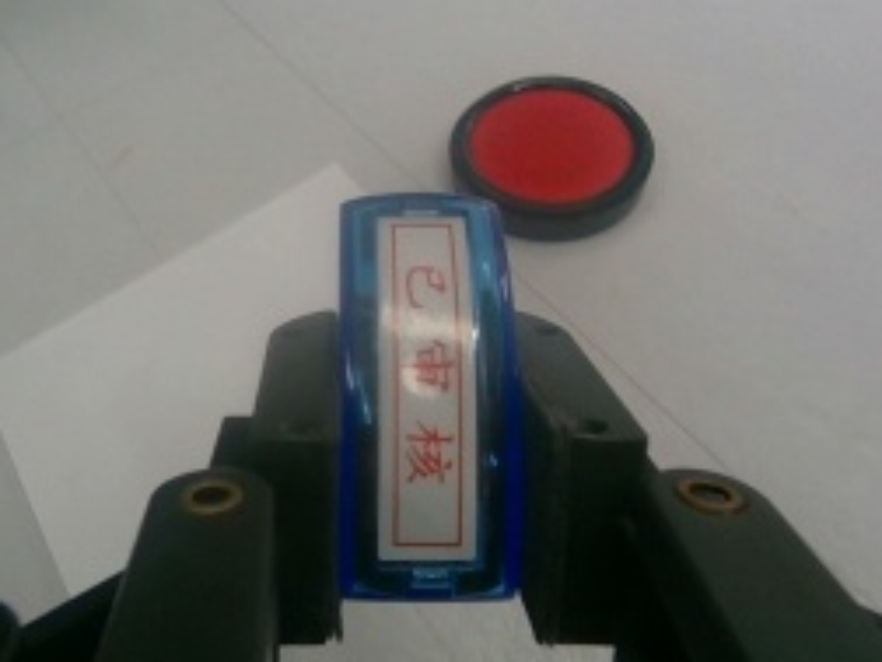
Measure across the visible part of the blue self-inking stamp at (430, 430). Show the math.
Physical size ≈ 5.3 cm
Opposite edges: (430, 194), (430, 597)
Size in the image = 597 - 194 = 403 px
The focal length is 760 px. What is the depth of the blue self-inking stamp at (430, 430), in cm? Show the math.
Depth = focal length * physical size / size in the image = 760 * 5.3 / 403 = 10.0 cm
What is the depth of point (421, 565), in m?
0.089
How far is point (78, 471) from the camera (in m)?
0.234
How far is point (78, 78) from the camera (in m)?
0.337
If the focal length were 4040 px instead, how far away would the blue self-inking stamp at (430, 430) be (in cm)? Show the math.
Depth = focal length * physical size / size in the image = 4040 * 5.3 / 403 = 53.1 cm
